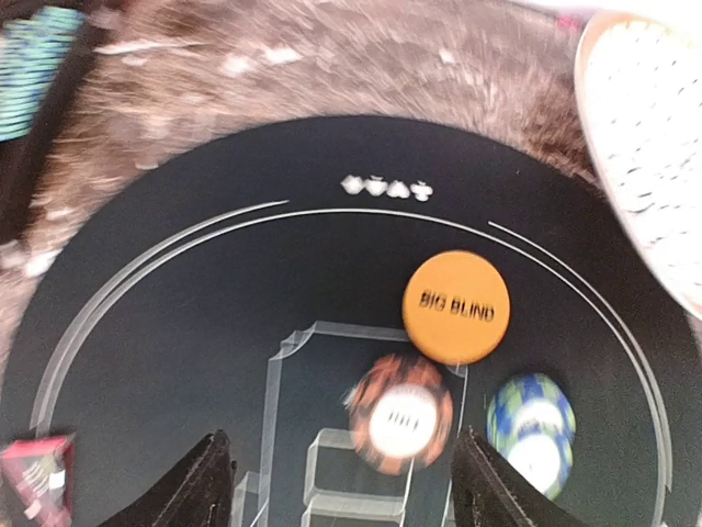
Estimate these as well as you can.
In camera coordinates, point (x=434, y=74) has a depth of 189 millimetres.
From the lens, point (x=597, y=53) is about 159 millimetres away.
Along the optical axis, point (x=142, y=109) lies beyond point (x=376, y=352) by 31 millimetres.
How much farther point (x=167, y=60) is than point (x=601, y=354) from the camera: 43 millimetres.
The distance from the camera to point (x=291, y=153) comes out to 183 millimetres.
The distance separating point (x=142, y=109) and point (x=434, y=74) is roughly 176 millimetres.
